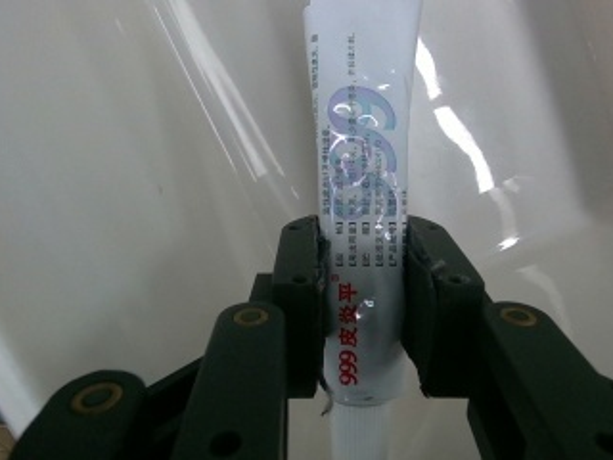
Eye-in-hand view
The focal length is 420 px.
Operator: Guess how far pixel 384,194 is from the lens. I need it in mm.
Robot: That's 88 millimeters.
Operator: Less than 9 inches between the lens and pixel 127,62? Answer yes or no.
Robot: yes
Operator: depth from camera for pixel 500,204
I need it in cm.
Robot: It's 17.2 centimeters away.
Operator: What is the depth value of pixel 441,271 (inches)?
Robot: 3.1 inches or so.
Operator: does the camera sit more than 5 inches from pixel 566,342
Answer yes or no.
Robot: no
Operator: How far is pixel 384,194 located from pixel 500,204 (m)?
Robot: ~0.106 meters
